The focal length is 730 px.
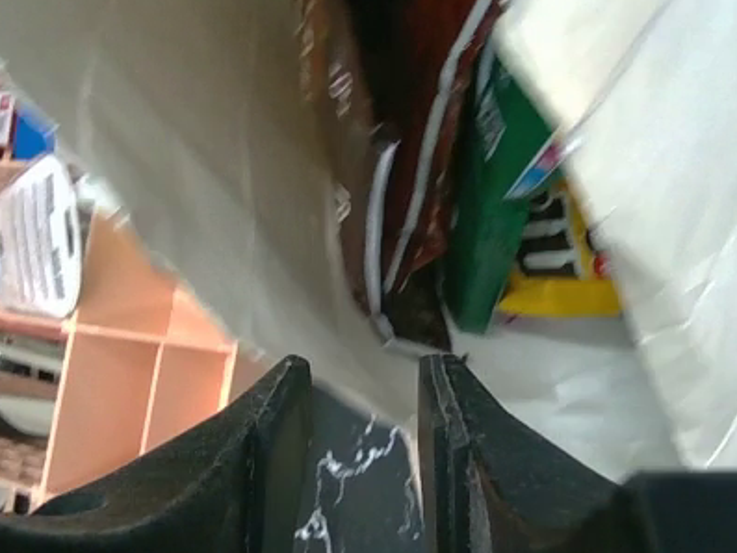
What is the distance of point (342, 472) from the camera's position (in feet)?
1.217

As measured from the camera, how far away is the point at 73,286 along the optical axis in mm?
346

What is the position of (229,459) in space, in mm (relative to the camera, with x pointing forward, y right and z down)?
(90, -17, 22)

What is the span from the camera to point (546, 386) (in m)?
0.291

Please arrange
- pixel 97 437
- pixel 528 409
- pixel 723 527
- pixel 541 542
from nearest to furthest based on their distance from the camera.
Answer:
pixel 723 527, pixel 541 542, pixel 528 409, pixel 97 437

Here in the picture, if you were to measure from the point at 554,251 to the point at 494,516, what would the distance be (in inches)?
8.05

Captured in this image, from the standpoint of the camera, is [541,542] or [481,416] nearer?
[541,542]

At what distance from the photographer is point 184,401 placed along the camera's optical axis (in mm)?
364

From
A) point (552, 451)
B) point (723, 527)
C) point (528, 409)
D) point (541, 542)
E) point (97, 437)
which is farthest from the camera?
point (97, 437)

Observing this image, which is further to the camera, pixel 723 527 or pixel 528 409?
pixel 528 409

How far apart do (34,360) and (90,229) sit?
0.130 m

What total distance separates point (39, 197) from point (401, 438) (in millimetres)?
216

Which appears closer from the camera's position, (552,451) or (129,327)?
(552,451)

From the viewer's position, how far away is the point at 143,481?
0.082m

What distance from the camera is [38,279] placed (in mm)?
383

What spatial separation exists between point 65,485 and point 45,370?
0.107 metres

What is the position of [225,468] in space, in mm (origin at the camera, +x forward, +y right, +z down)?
(88, -17, 23)

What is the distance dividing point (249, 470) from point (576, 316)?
7.93 inches

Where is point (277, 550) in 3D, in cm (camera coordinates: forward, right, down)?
(12.6, -1.6, 4.7)

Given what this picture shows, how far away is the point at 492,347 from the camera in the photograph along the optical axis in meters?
0.299

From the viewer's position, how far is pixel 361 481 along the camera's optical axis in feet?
1.199

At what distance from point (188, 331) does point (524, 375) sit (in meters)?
0.174

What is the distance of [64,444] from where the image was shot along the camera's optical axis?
346 mm
